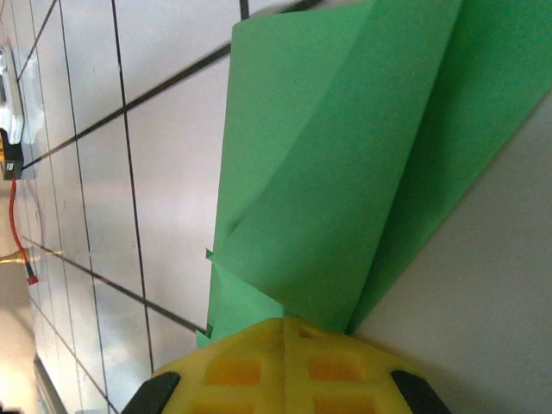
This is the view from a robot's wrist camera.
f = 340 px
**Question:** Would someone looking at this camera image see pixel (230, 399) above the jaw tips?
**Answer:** No.

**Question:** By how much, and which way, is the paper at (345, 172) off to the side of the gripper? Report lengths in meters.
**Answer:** My estimate is 0.013m right.

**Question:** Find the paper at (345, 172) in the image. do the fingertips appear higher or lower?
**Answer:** The fingertips are lower in the image.

